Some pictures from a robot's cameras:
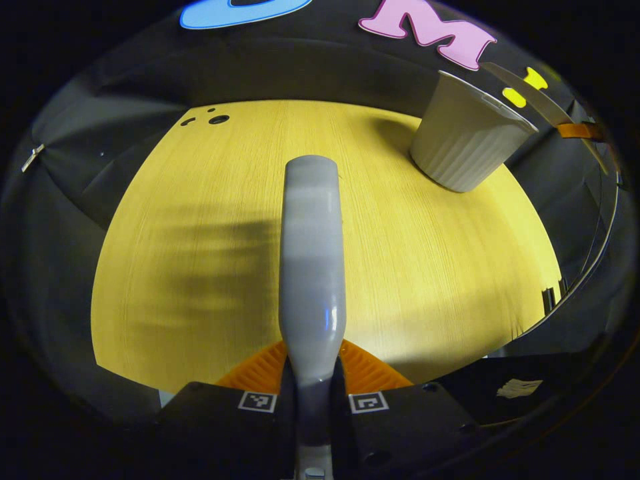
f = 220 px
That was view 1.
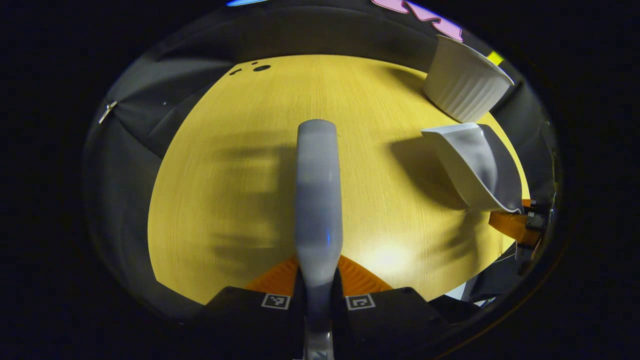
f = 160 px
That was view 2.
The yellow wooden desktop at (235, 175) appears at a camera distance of 7.9 in.
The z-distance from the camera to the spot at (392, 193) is 7.5 in.
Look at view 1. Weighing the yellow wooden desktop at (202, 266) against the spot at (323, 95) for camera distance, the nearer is the yellow wooden desktop at (202, 266).
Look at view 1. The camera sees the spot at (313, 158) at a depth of 5.1 in.
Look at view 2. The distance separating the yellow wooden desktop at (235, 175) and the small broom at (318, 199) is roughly 5.9 in.
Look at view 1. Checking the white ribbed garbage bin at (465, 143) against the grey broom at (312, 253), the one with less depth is the grey broom.
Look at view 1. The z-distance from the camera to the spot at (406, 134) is 16.0 in.
